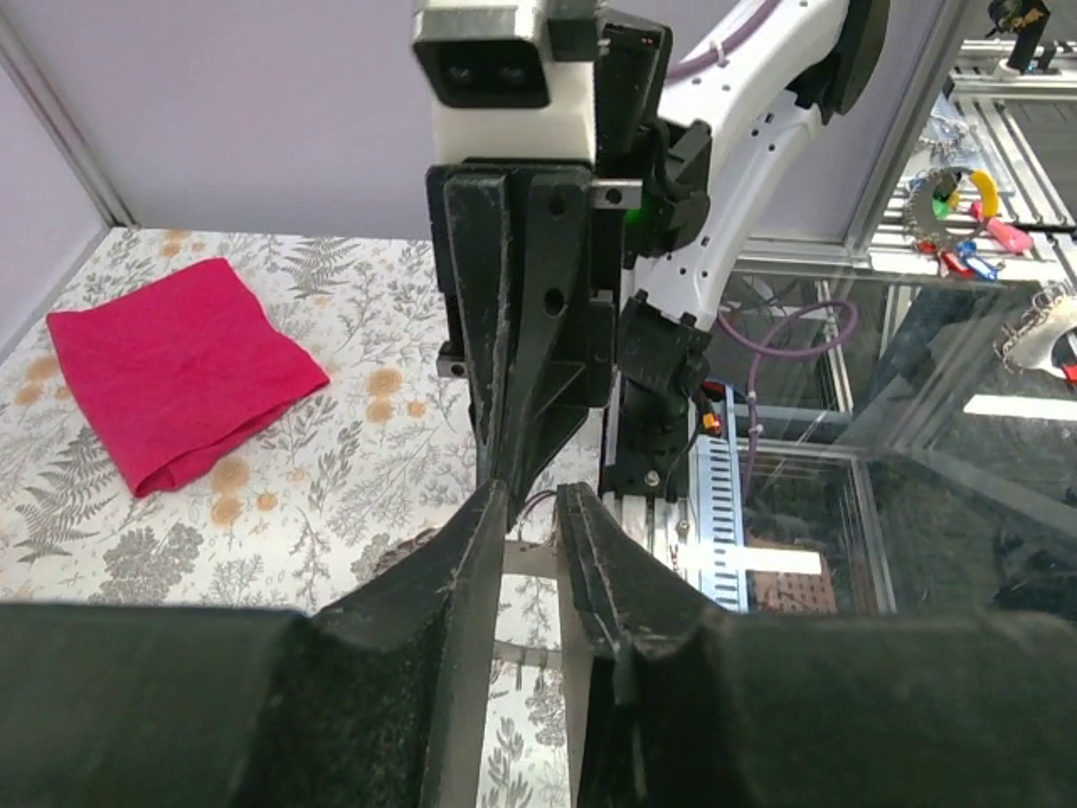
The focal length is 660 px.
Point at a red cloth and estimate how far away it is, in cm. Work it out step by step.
Pixel: (177, 369)
Edges: (88, 418), (261, 310)
Size in pixels = √((261 − 88)² + (418 − 310)²) = 204 px
Physical size ≈ 21.3 cm
Distance = focal length × physical size ÷ size in pixels = 660 × 21.3 ÷ 204 = 68.9 cm
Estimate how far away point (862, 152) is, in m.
0.745
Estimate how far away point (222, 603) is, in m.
0.569
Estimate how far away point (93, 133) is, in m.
0.850
